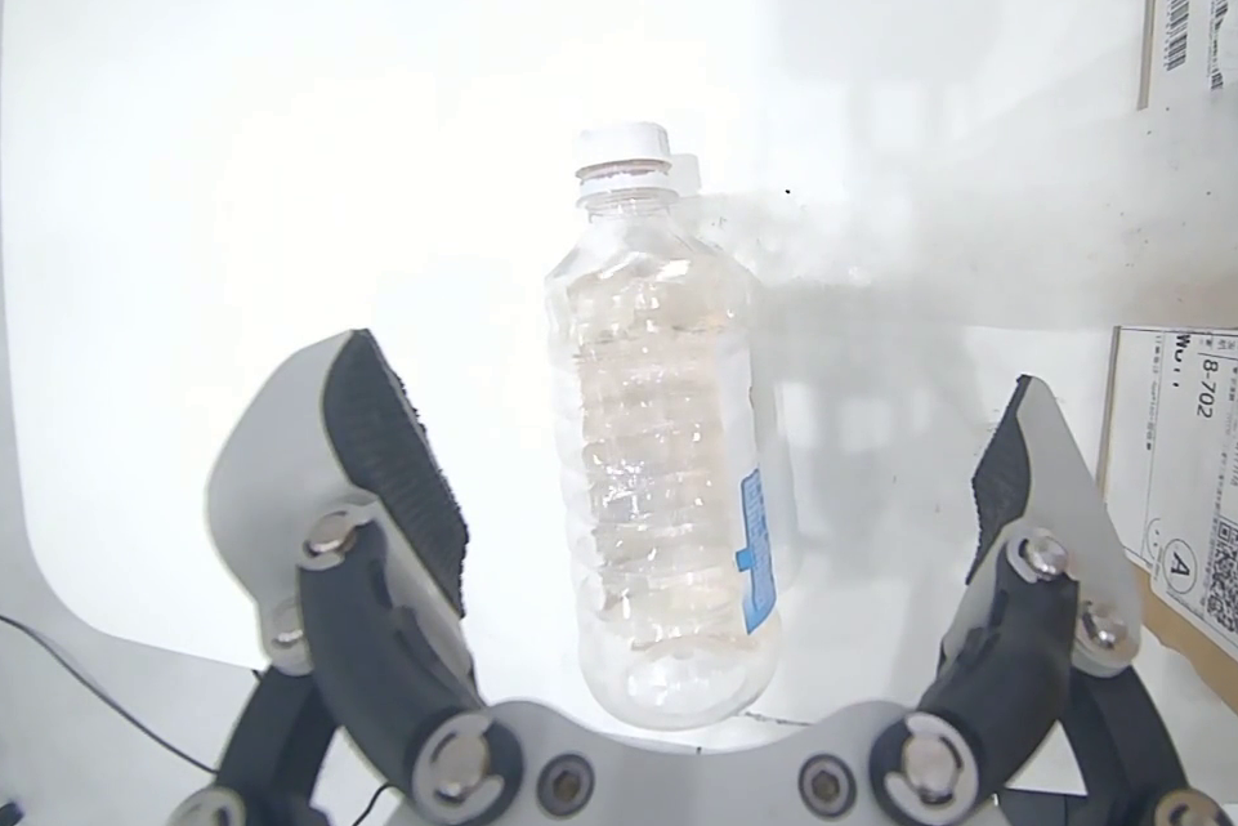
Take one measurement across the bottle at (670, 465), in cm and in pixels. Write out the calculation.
True span ~ 18.0 cm
Edge pixels: (634, 123), (699, 727)
Span in pixels = sqrt((699 - 634)**2 + (727 - 123)**2) = 607 px
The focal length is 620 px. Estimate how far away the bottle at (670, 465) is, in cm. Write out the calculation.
Distance from the camera = focal length * true span / span in pixels = 620 * 18.0 / 607 = 18.4 cm
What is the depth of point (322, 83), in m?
0.23
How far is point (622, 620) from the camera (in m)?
0.18
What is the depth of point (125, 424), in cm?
26.1
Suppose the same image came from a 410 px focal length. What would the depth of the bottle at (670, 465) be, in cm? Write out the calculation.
Distance from the camera = focal length * true span / span in pixels = 410 * 18.0 / 607 = 12.2 cm
